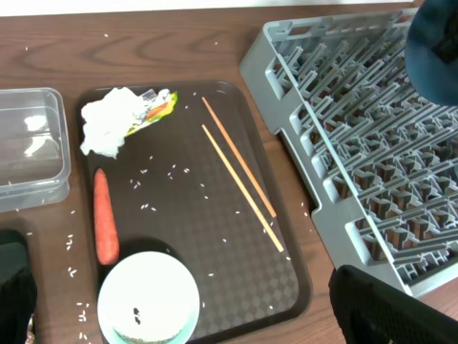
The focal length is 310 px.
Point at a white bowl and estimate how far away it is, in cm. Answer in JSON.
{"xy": [149, 292], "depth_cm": 39.9}
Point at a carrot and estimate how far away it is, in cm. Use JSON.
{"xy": [107, 239], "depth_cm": 40.1}
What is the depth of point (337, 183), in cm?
47.0
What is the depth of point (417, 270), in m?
0.49
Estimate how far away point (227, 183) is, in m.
0.50
